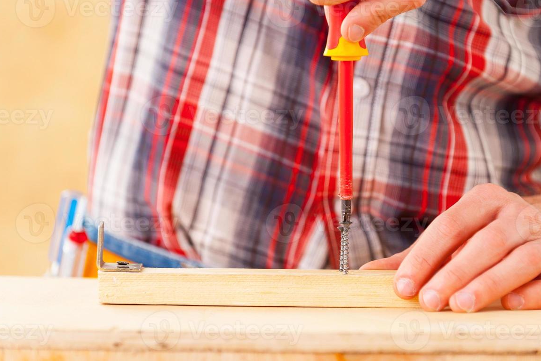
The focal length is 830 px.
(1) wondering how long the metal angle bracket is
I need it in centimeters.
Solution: Roughly 3.2 centimeters.
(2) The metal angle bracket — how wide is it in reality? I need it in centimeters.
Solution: That'd be about 1.4 centimeters.
